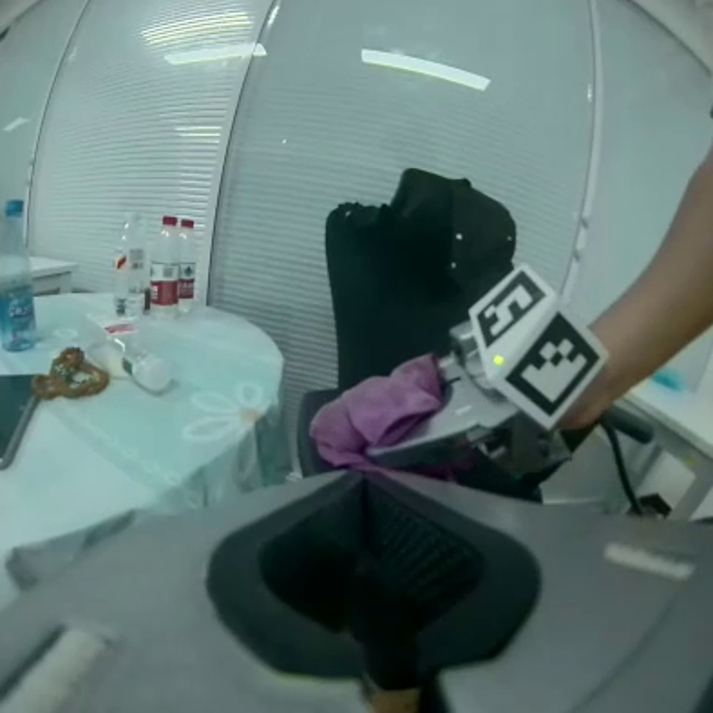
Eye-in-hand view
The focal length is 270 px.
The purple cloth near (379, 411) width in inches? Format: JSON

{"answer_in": 2.3}

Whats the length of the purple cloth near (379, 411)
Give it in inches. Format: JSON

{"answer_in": 4.9}

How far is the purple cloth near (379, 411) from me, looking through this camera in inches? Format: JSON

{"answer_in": 8.4}

